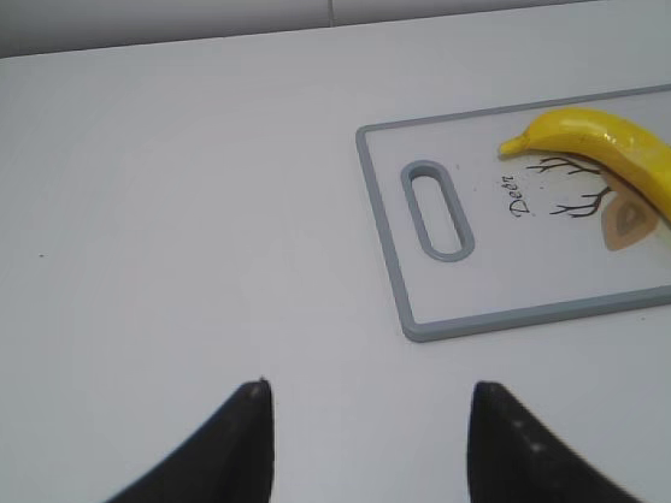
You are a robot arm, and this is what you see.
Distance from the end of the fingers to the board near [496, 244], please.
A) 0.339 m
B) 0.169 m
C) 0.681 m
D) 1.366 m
A)

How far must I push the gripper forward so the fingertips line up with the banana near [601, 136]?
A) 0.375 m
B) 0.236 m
A)

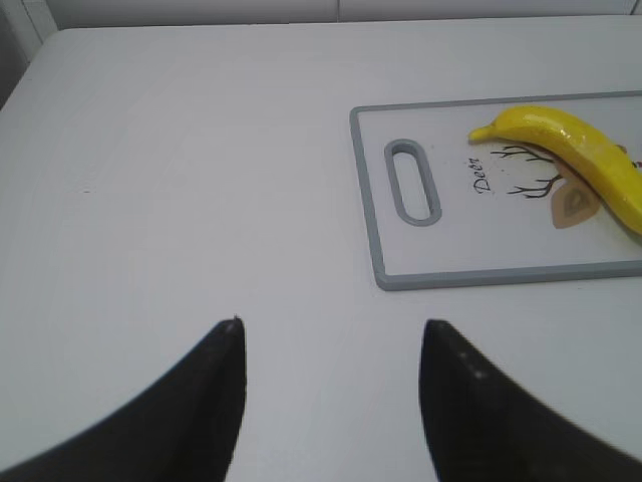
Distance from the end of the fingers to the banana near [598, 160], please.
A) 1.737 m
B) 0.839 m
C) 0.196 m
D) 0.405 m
D)

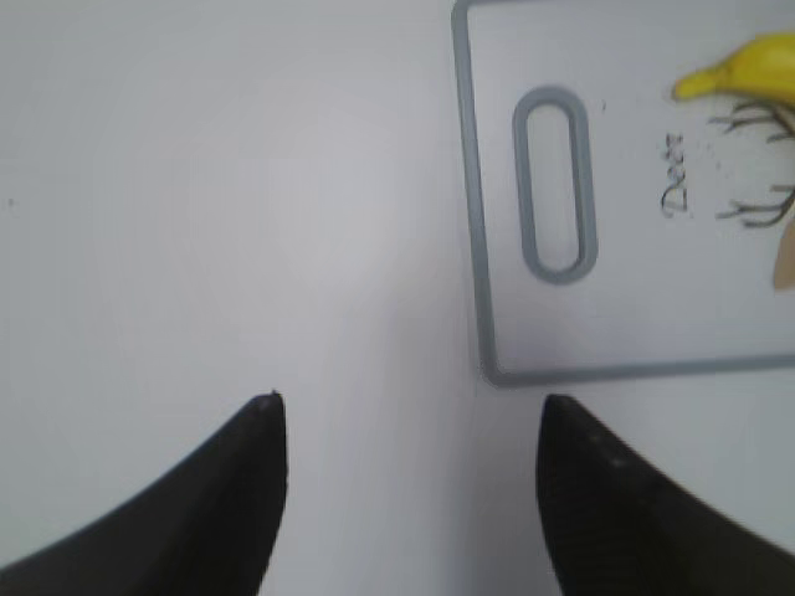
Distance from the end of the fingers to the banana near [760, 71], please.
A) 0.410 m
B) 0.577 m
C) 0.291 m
C)

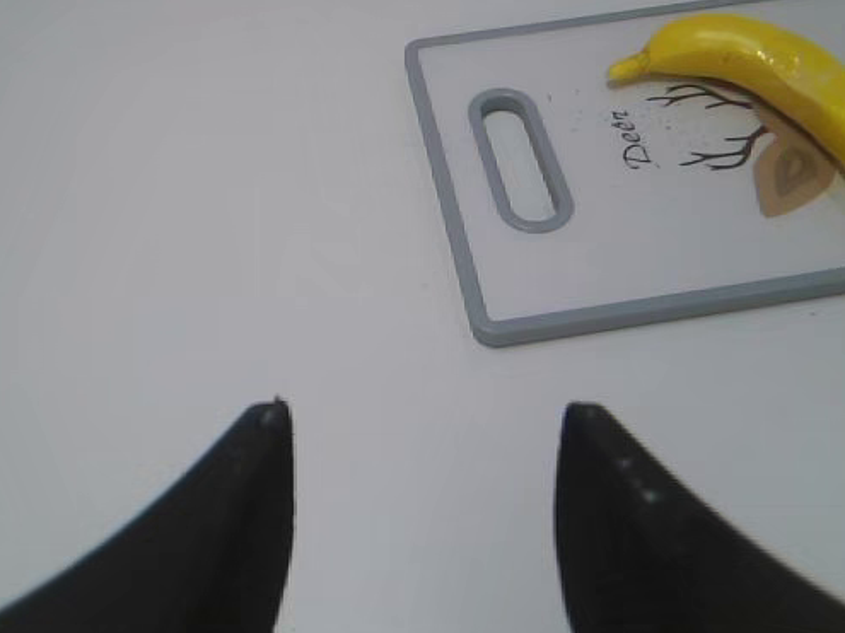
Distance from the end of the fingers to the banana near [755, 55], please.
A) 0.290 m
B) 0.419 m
B)

